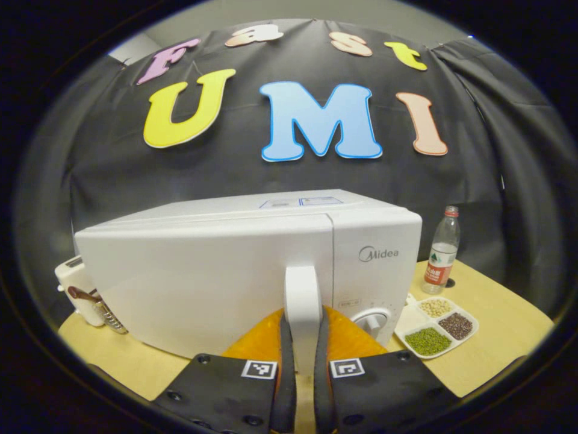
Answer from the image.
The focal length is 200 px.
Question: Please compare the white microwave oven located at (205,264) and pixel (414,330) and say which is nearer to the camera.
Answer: the white microwave oven located at (205,264)

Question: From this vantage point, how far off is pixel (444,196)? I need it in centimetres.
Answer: 51.3 cm

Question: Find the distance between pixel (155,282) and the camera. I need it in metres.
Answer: 0.136 m

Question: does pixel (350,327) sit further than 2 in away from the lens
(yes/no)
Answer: yes

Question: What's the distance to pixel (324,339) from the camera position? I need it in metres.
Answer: 0.088 m

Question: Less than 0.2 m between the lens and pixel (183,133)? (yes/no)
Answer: no

